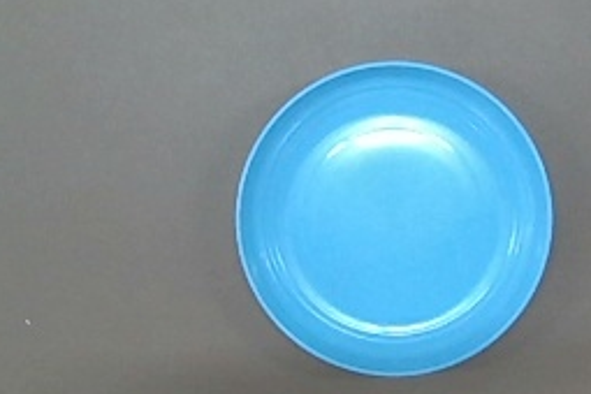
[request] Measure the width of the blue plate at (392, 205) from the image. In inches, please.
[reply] 7.7 in
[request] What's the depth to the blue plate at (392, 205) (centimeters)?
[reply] 57.8 cm
